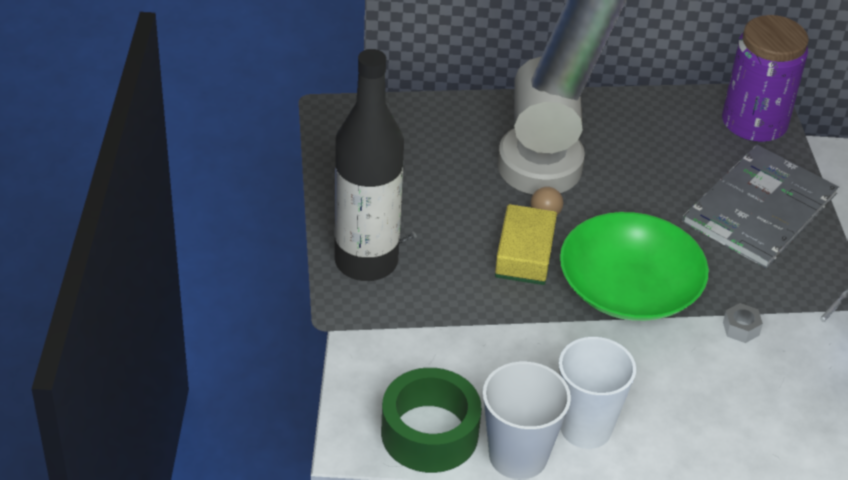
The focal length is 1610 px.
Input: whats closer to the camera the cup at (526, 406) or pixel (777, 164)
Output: It's the cup at (526, 406).
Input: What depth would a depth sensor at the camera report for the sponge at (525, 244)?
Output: Looks like 6.2 ft.
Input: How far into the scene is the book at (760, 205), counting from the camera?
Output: Somewhere near 6.5 ft.
